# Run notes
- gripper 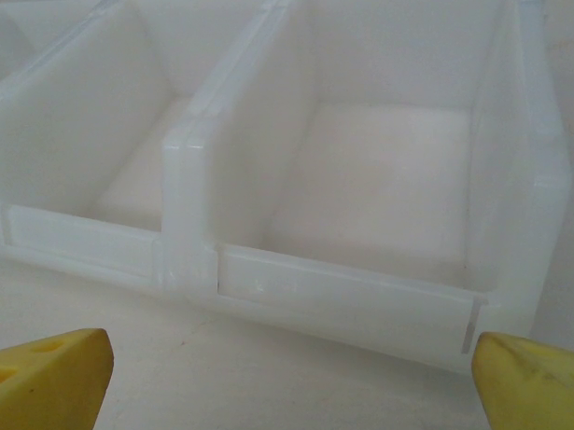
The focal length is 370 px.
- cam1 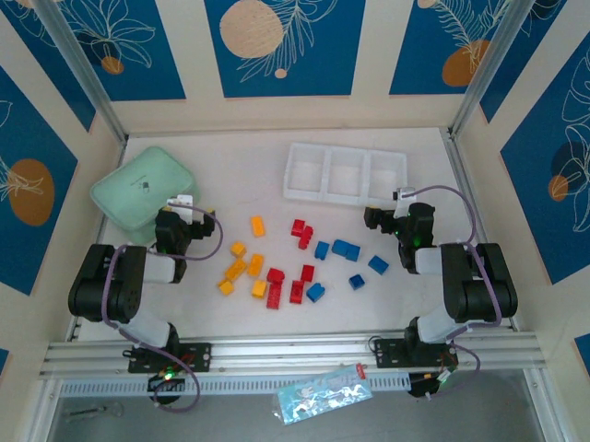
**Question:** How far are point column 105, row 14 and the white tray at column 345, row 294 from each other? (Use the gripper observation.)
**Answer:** Going straight from point column 105, row 14 to the white tray at column 345, row 294 covers 23 cm.

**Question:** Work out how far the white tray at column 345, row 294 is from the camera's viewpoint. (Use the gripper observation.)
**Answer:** Measured from the camera, the white tray at column 345, row 294 is 12 cm away.

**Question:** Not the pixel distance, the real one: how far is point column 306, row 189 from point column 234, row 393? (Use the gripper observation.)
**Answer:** From point column 306, row 189 to point column 234, row 393 it is 11 cm.

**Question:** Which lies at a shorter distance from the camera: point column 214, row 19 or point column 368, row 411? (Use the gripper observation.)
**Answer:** Depth-wise, of point column 214, row 19 and point column 368, row 411, the nearer is point column 368, row 411.

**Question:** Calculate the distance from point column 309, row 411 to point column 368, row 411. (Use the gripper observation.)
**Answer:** From point column 309, row 411 to point column 368, row 411 it is 2 cm.

